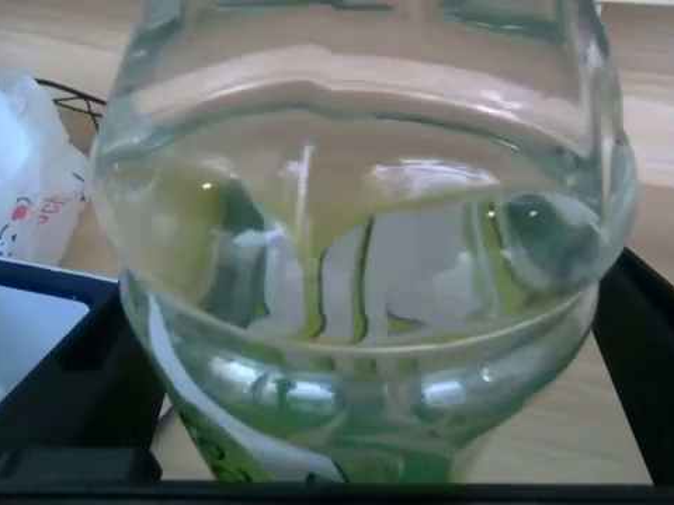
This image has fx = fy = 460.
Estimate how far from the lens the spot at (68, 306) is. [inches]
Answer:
Estimated at 7.3 in.
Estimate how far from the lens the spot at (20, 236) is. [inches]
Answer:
Estimated at 11.1 in.
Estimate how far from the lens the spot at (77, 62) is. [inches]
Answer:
Estimated at 20.9 in.
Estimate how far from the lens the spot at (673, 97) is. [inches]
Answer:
Estimated at 14.4 in.
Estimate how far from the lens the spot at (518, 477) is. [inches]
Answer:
Estimated at 7.6 in.
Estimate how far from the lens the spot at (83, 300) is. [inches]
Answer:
Estimated at 7.3 in.
